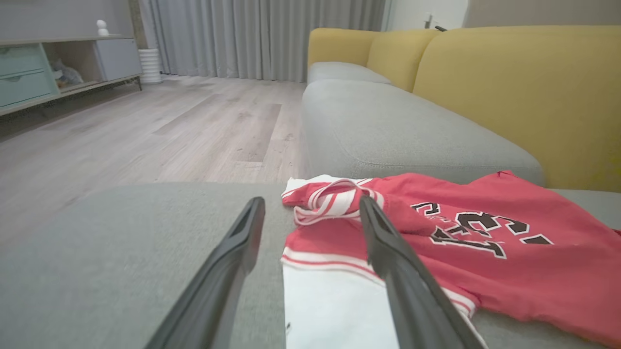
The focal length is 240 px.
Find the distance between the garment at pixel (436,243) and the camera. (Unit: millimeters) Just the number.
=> 209
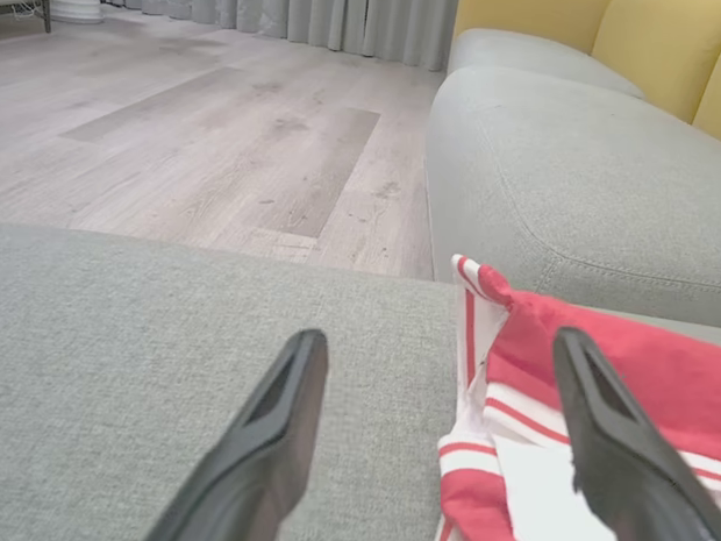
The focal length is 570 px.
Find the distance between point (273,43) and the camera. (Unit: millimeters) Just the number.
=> 3280
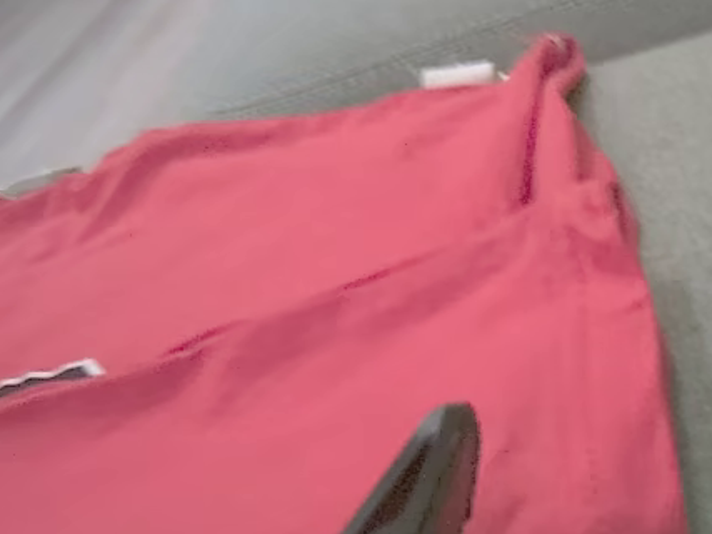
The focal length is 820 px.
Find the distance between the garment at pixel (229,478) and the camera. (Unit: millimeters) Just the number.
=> 167
